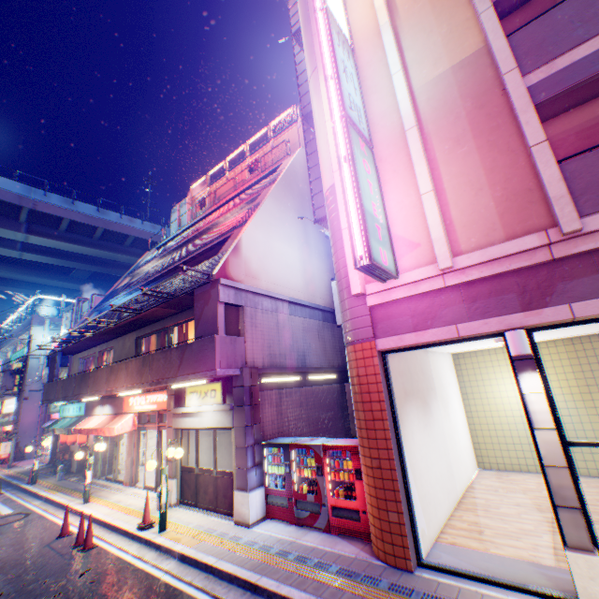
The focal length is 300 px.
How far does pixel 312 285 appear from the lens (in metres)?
14.4

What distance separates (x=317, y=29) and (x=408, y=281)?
6.71 meters

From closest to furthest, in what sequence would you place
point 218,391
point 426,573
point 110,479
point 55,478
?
point 426,573 → point 218,391 → point 110,479 → point 55,478

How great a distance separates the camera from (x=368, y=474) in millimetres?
6656

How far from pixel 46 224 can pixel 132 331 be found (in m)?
30.2

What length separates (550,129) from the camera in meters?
6.52

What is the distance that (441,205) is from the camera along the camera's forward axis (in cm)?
657

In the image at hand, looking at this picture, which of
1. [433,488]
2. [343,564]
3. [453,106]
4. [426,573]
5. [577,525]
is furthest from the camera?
[433,488]

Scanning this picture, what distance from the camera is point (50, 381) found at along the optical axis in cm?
1920

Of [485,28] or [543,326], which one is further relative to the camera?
[485,28]

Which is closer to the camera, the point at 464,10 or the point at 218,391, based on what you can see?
the point at 464,10

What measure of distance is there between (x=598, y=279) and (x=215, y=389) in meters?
10.0

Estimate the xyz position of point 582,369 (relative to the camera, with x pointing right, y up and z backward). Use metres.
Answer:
(9.60, -2.36, -10.16)

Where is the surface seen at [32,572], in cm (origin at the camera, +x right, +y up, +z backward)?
(-673, -687, -755)

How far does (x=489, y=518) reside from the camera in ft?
24.8

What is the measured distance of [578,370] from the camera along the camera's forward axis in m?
10.2

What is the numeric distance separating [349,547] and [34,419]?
107ft

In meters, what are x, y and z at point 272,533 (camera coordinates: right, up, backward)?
(-0.70, -6.16, -7.89)

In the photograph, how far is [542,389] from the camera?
5.07 m

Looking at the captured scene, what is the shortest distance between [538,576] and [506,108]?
28.9 ft

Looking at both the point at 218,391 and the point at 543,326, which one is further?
the point at 218,391

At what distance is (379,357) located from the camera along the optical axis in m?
6.99

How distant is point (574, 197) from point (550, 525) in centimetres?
729
